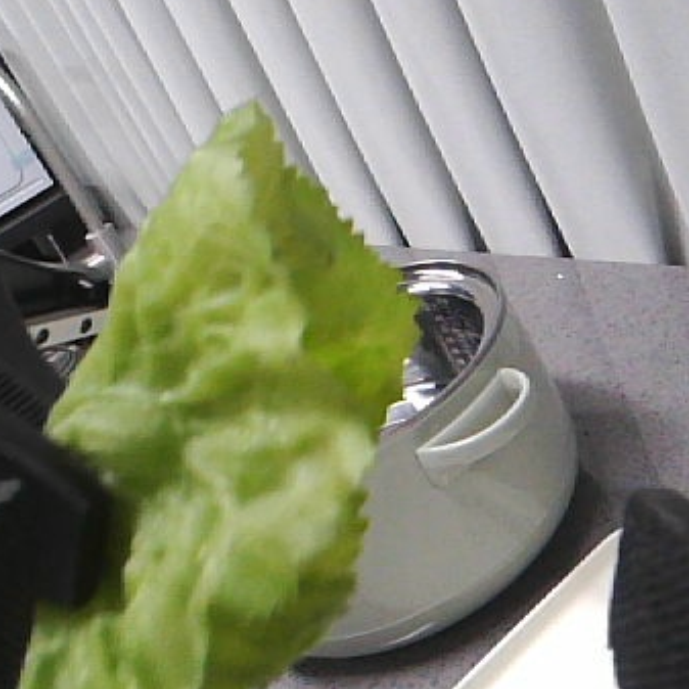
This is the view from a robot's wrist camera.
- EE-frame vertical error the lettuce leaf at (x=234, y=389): 0.7 centimeters up
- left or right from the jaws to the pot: right
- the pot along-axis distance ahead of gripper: 35.5 centimeters
